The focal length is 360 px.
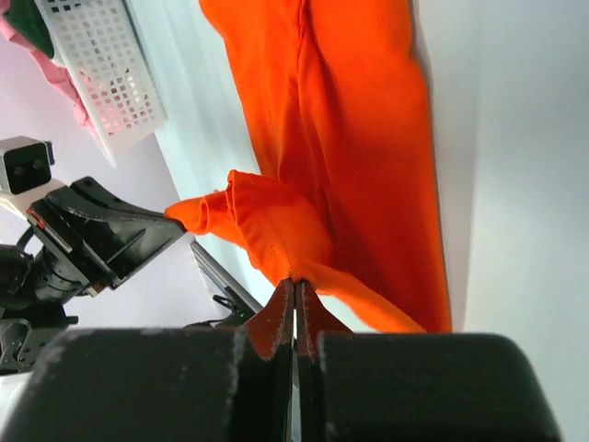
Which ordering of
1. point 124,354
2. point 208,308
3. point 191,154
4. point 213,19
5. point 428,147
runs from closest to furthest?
point 124,354, point 428,147, point 213,19, point 191,154, point 208,308

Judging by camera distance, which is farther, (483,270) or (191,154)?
(191,154)

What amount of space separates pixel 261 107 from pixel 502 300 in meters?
0.244

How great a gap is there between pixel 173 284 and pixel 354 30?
875mm

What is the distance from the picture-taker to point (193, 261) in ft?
3.131

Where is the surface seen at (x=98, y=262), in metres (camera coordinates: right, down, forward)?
(-0.193, 0.033, 0.331)

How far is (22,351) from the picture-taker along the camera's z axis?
1.210ft

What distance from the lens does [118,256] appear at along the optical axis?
33.5 centimetres

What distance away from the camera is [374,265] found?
271mm

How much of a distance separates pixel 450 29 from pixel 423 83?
27mm

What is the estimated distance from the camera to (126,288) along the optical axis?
0.858 meters

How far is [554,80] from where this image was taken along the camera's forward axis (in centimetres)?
14.1

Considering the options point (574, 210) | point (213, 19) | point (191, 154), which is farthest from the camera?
point (191, 154)

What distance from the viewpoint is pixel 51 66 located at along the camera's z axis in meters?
0.467

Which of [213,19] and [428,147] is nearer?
[428,147]

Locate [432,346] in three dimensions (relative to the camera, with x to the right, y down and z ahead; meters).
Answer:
(0.016, 0.014, 0.040)

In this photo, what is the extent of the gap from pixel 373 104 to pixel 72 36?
1.556ft

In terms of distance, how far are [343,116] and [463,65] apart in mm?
82

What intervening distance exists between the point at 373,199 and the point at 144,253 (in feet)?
0.761

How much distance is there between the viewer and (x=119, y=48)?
506mm

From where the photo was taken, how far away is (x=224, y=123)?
0.422 meters

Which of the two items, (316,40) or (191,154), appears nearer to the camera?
(316,40)

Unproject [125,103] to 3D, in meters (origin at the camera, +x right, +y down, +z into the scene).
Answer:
(-0.270, -0.196, 0.532)
